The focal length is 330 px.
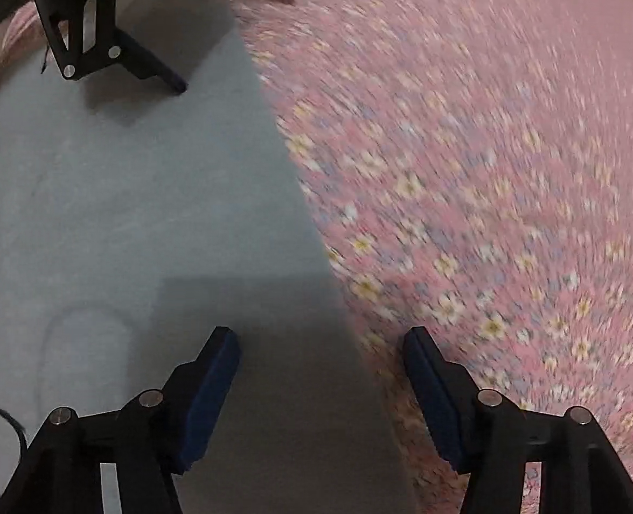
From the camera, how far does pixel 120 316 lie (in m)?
0.128

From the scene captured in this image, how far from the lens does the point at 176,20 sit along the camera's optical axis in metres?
0.174

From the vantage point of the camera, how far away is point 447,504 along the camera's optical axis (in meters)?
0.092

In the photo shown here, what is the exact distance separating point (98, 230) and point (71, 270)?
2.7 centimetres

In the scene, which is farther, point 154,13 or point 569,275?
point 154,13

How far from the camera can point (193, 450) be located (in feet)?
0.220

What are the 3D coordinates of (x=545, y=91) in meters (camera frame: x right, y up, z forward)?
(0.115, 0.082, 0.122)

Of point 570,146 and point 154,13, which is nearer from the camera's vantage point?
point 570,146

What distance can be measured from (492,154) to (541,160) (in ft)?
0.081

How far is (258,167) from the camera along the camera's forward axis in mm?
133

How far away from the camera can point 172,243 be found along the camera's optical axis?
0.131m

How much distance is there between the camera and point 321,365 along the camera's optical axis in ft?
0.367

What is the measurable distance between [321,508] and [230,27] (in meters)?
0.247

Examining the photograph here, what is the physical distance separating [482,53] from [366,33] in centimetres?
6.2

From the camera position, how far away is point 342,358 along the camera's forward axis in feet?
0.366

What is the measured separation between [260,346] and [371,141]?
91 millimetres

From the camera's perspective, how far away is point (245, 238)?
12.7 cm

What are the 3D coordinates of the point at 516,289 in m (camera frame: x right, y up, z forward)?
(0.073, -0.013, 0.105)

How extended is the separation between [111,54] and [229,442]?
0.178 m

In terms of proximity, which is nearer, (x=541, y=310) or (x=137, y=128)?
(x=541, y=310)

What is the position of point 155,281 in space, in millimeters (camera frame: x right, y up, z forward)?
(-68, -11, 129)
